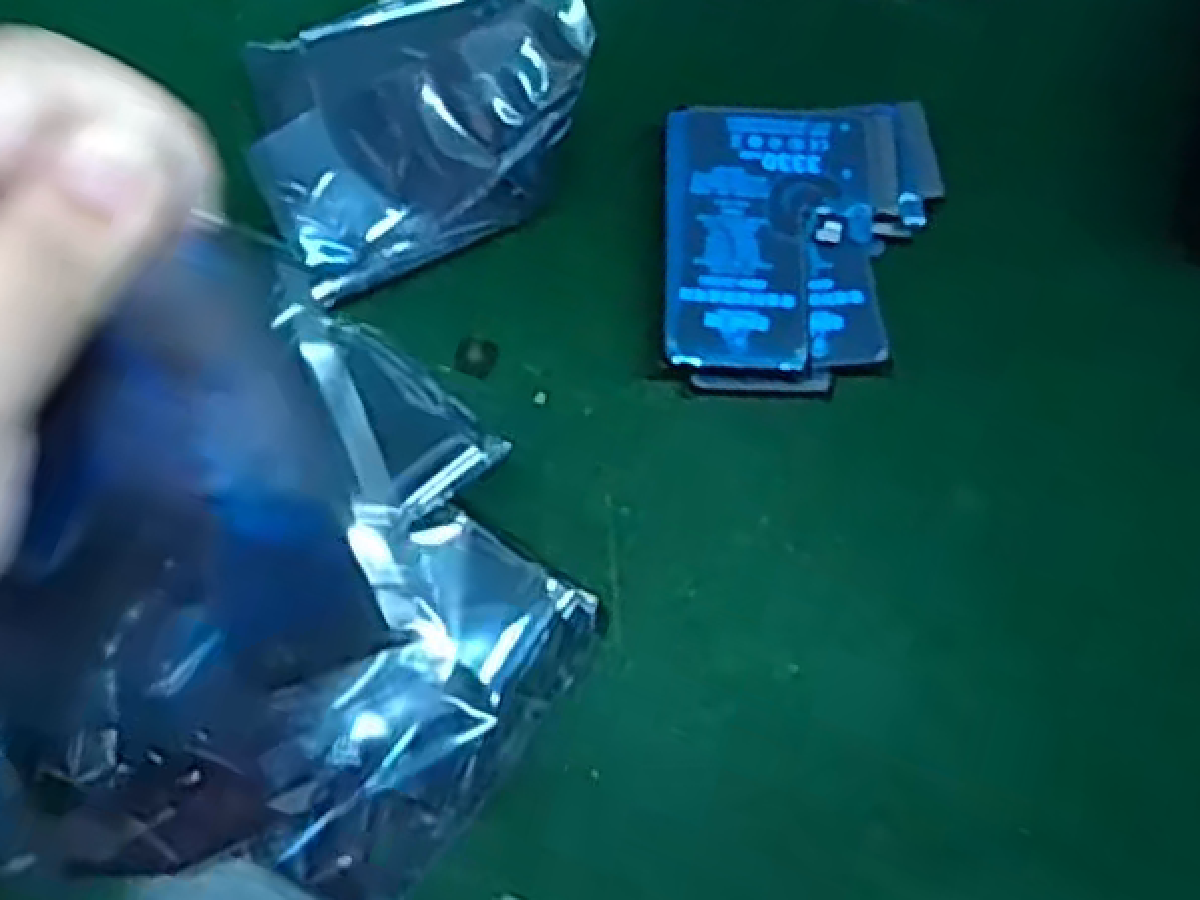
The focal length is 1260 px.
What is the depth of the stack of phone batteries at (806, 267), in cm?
33.0
